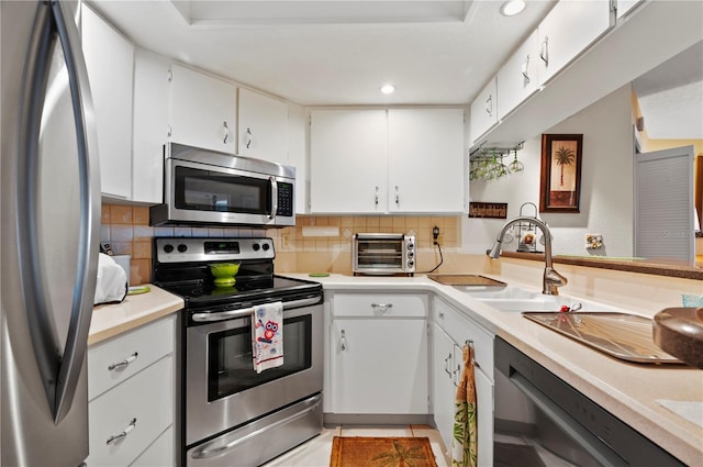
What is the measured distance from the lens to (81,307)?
56 cm

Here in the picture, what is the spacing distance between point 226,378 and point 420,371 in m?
1.13

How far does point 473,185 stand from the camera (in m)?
2.49

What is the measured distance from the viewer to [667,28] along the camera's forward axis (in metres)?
1.00

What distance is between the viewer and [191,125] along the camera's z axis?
1.86 meters

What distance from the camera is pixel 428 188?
2.37 metres

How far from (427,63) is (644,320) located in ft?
5.05

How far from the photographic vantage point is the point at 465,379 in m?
1.30

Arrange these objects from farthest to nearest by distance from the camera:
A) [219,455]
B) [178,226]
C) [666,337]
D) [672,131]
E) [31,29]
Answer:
1. [178,226]
2. [219,455]
3. [672,131]
4. [31,29]
5. [666,337]

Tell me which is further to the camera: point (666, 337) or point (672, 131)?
point (672, 131)

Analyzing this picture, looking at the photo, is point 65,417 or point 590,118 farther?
point 590,118

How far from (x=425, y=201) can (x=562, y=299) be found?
1.10 m

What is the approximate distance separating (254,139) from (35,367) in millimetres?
1825

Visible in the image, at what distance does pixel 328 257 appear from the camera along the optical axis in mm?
2637

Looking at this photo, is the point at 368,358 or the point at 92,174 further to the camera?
the point at 368,358

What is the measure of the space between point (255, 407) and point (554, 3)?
7.47 feet

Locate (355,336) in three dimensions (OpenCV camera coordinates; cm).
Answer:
(2, 65, 206)

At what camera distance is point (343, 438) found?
1954 mm

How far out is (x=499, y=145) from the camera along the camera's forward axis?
2.24 metres

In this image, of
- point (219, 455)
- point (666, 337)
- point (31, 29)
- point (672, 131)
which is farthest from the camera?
point (219, 455)

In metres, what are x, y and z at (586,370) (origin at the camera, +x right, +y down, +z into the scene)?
(0.49, 0.29, 0.69)

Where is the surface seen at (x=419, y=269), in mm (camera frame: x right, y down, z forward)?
(535, 287, 2602)

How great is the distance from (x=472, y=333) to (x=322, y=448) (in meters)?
1.17
